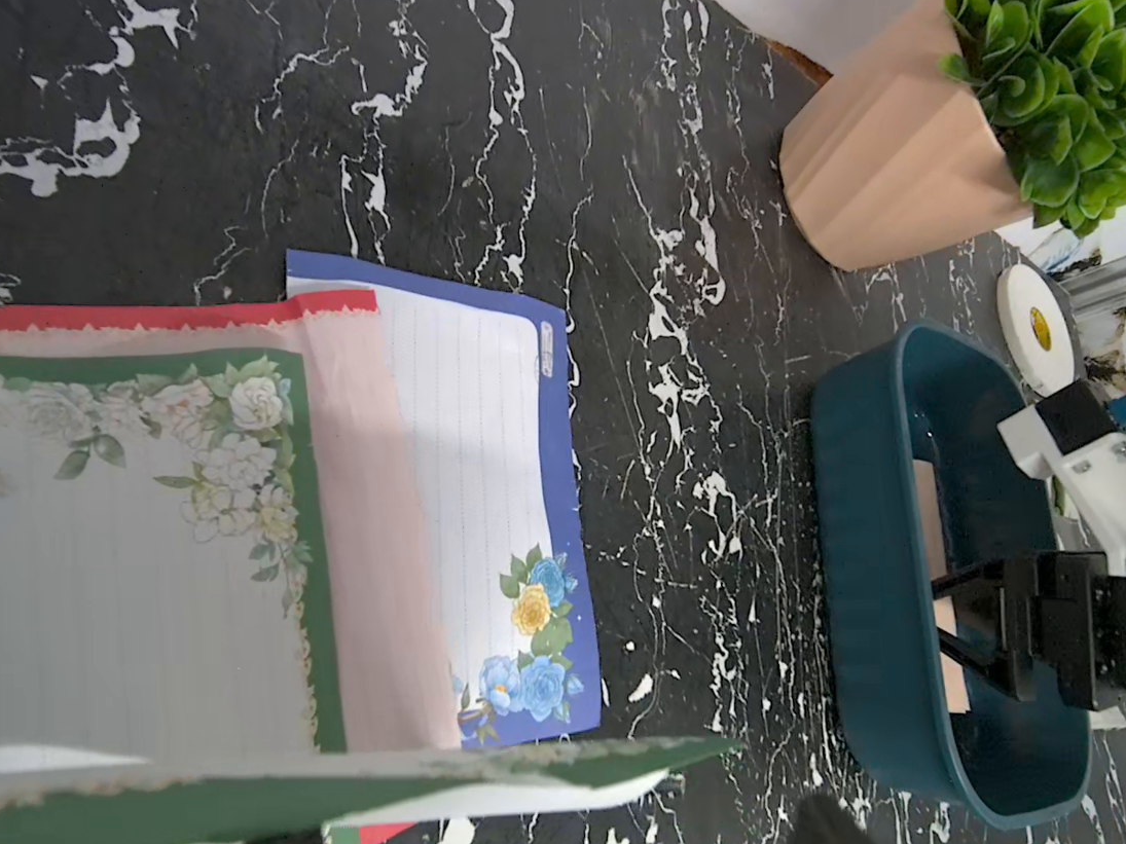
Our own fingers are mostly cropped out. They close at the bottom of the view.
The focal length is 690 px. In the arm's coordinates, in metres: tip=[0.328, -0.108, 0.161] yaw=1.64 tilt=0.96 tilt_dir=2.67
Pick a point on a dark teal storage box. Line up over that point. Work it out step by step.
Dark teal storage box: at (895, 413)
Where the gripper would land: (284, 757)
Gap right in the image ≈ 0.264 m
Gap up in the image ≈ 0.138 m
Image right, in the arm's axes = (cos(yaw), sin(yaw)) = (cos(1.64), sin(1.64)) = (-0.069, 0.998)
Image up, in the arm's axes = (-sin(yaw), cos(yaw)) = (-0.998, -0.069)
Move = gap right × image right + gap up × image up = 0.264 × (-0.069, 0.998) + 0.138 × (-0.998, -0.069) = (-0.156, 0.254) m
New position = tip + move = (0.328, -0.108) + (-0.156, 0.254) = (0.172, 0.146) m
Distance to move = √((-0.156)² + 0.254²) = 0.298 m
Lined up before the move (within 0.02 m)? 0.298 ≥ 0.02, so no
